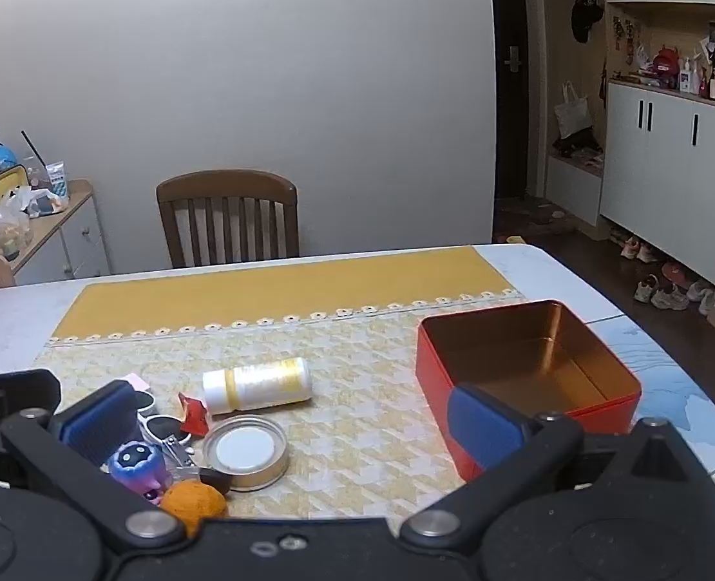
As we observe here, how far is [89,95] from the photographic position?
3.748 feet

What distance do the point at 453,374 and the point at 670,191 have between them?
2.167 metres

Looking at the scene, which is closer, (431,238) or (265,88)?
(265,88)

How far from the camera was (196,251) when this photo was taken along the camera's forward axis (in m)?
1.398

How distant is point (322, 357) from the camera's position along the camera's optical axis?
1.828 ft

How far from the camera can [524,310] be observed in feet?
1.747

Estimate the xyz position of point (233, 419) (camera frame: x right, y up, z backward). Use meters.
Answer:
(-0.115, -0.123, -0.432)

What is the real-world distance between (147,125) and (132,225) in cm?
31.6

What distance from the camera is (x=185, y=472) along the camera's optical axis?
1.169 ft

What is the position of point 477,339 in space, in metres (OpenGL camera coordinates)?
(0.138, -0.056, -0.536)

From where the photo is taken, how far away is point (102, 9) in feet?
3.413

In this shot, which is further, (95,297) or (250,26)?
(250,26)

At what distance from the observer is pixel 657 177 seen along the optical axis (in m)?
2.075

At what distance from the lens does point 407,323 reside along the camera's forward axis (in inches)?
24.36

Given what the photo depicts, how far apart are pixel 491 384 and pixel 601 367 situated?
0.406 feet

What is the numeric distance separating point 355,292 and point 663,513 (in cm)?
64.3

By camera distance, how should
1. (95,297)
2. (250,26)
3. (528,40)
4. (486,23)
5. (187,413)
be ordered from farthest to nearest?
(528,40) > (486,23) > (250,26) > (95,297) > (187,413)

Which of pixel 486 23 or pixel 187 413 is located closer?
pixel 187 413

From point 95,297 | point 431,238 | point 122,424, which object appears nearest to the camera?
point 122,424

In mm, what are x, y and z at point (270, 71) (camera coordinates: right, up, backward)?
(-234, 621, -1243)

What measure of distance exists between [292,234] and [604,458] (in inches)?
47.76

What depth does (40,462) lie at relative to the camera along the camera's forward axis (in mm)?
62

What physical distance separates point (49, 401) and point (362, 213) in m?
1.383
